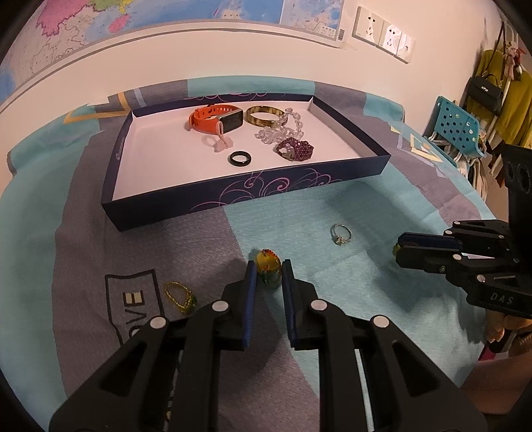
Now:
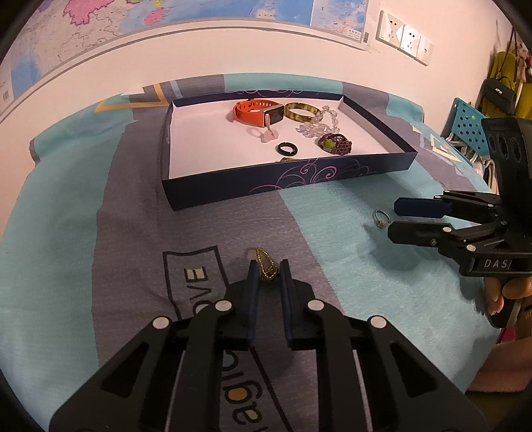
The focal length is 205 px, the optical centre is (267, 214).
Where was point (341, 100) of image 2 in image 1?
[311, 101]
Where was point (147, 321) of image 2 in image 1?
[95, 340]
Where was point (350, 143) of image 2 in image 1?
[311, 148]
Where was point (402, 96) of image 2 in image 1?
[380, 95]
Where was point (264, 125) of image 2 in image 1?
[218, 133]
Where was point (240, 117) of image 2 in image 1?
[197, 125]
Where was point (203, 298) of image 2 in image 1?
[138, 323]
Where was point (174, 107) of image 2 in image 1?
[133, 117]
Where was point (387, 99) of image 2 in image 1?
[364, 98]
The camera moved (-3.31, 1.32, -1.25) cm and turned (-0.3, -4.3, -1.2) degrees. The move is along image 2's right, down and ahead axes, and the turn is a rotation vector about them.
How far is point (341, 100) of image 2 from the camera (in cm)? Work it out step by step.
Match in image 1: (311, 101)
Lens distortion: too large to triangulate
Estimated depth ≈ 32.1 cm
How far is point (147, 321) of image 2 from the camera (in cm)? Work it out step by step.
Match in image 1: (95, 340)
Lens distortion: too large to triangulate
Estimated depth ≈ 9.7 cm
